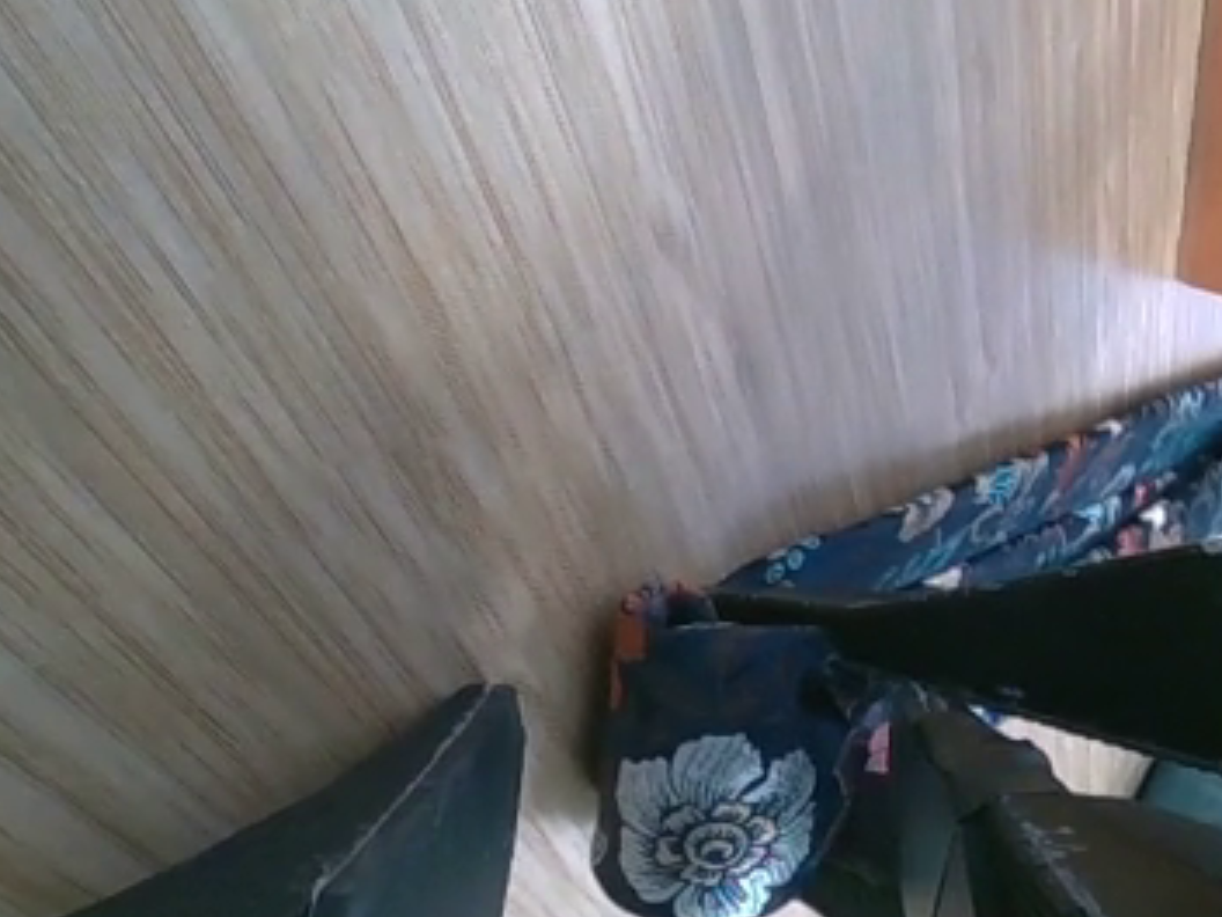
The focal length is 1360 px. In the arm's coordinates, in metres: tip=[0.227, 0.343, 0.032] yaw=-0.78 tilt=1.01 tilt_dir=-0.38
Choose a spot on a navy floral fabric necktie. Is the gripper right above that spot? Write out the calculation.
Navy floral fabric necktie: at (748, 734)
Where the gripper would land: (553, 647)
Error right in the picture: about 0.001 m
Error up in the picture: about -0.002 m
Picture right, in the arm's axes = (cos(yaw), sin(yaw)) = (cos(-0.78), sin(-0.78)) = (0.711, -0.703)
Picture up, in the arm's axes = (-sin(yaw), cos(yaw)) = (0.703, 0.711)
Move = error right * picture right + error up * picture up = 0.001 * (0.711, -0.703) + (-0.002) * (0.703, 0.711) = (-0.001, -0.002) m
New position = tip + move = (0.227, 0.343) + (-0.001, -0.002) = (0.226, 0.341) m
Length of the move = sqrt((-0.001)^2 + (-0.002)^2) = 0.002 m
Lined up (within 0.02 m)? 0.002 < 0.02, so yes
